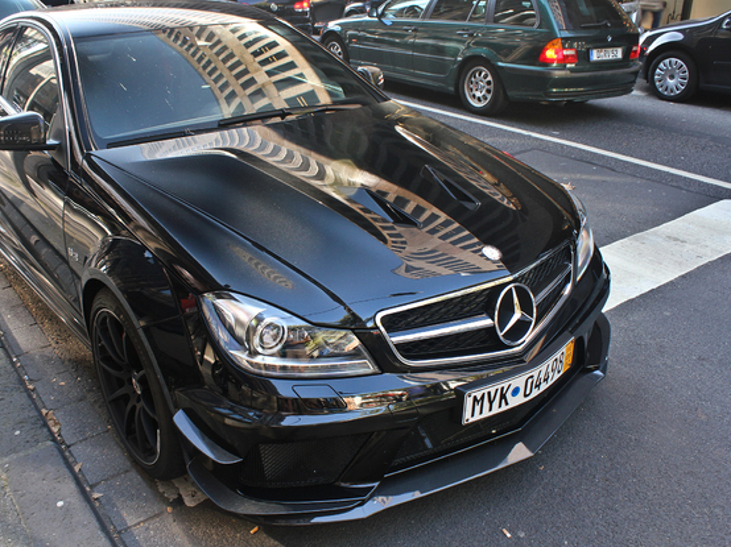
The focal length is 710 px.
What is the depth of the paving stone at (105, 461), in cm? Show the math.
Edges: (89, 438), (111, 476)
Real size ≈ 18.3 cm
Size in the image = sqrt((111 - 89)^2 + (476 - 438)^2) = 44 px
Depth = focal length * real size / size in the image = 710 * 18.3 / 44 = 295.3 cm
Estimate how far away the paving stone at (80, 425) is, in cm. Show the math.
Edges: (64, 439), (106, 423)
Real size ≈ 20.3 cm
Size in the image = sqrt((106 - 64)^2 + (439 - 423)^2) = 45 px
Depth = focal length * real size / size in the image = 710 * 20.3 / 45 = 320.3 cm
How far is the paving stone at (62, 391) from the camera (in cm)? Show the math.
Edges: (37, 395), (77, 384)
Real size ≈ 20.1 cm
Size in the image = sqrt((77 - 37)^2 + (395 - 384)^2) = 41 px
Depth = focal length * real size / size in the image = 710 * 20.1 / 41 = 348.1 cm
